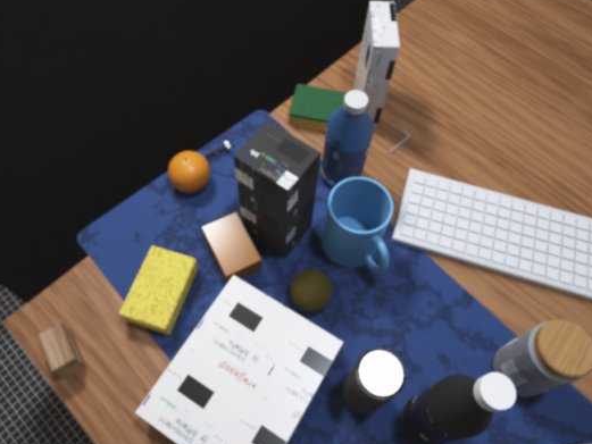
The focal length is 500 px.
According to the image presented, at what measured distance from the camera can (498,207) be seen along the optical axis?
768 mm

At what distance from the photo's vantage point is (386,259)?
2.112 ft

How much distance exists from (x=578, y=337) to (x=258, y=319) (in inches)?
14.33

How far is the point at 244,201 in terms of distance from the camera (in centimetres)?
66.4

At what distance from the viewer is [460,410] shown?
19.01 inches

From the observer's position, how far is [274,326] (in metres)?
0.62

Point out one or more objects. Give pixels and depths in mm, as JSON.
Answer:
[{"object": "sponge", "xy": [159, 291], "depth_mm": 666}, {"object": "box", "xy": [241, 382], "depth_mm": 594}, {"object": "jar", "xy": [547, 357], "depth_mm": 550}, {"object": "bottle", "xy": [457, 408], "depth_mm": 486}]

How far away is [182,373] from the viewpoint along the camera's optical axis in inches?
23.48

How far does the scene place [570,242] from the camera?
74.2cm

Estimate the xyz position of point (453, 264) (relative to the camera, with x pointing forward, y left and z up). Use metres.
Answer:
(0.740, -0.231, -0.061)

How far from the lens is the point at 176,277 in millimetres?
676

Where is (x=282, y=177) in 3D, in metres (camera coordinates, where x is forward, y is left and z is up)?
(0.567, 0.016, 0.050)

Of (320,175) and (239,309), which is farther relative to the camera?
(320,175)

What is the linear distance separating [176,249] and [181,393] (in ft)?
0.73

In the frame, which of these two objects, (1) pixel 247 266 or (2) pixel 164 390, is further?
(1) pixel 247 266

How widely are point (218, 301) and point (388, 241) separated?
0.27 meters

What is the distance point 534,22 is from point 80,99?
0.86 metres
